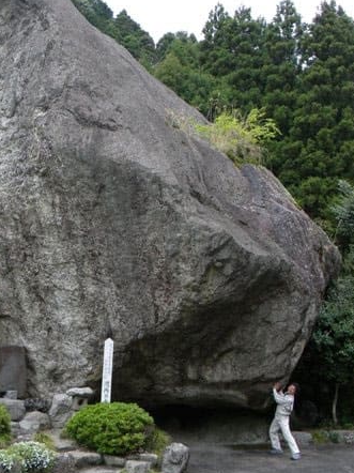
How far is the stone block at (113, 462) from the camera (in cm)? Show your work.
Edges: (102, 459), (125, 462)
Real span: about 35.9 cm
Span in the image = sqrt((125 - 102)^2 + (462 - 459)^2) = 23 px
Focal length: about 660 px
Distance from the camera = focal length * real span / span in the image = 660 * 35.9 / 23 = 1030.2 cm
